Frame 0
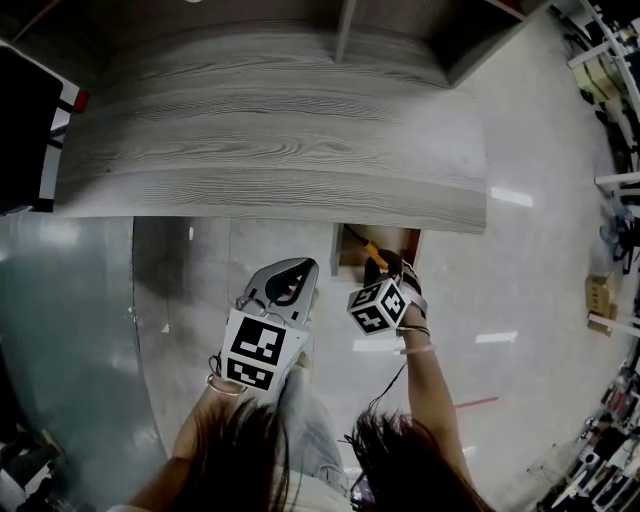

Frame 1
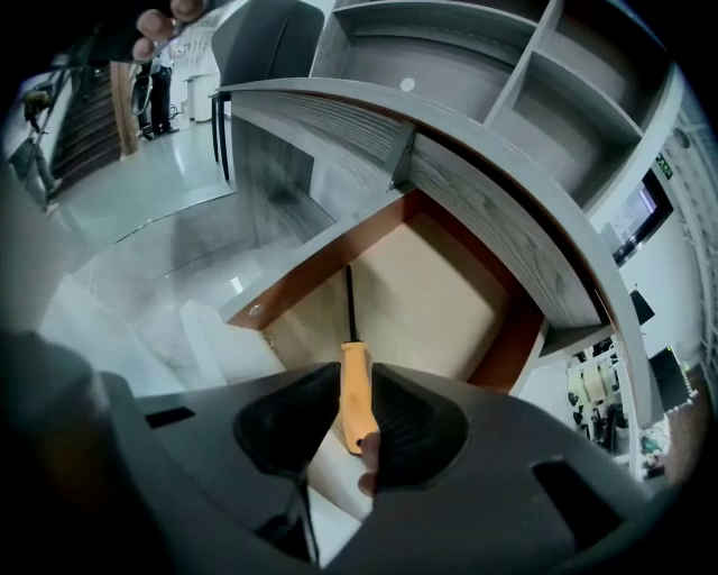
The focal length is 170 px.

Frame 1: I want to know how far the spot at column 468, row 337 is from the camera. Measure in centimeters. I'd estimate 15.6 centimeters.
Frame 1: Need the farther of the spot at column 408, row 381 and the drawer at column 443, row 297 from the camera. The drawer at column 443, row 297 is the more distant one.
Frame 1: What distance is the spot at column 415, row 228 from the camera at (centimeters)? The camera is 20.0 centimeters from the spot at column 415, row 228.
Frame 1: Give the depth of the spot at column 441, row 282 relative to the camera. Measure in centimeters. 17.7 centimeters or so.
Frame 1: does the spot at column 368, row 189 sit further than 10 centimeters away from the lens Yes
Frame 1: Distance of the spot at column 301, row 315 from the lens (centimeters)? Depth: 16.2 centimeters.
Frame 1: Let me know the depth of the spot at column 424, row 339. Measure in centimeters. Looks like 15.7 centimeters.
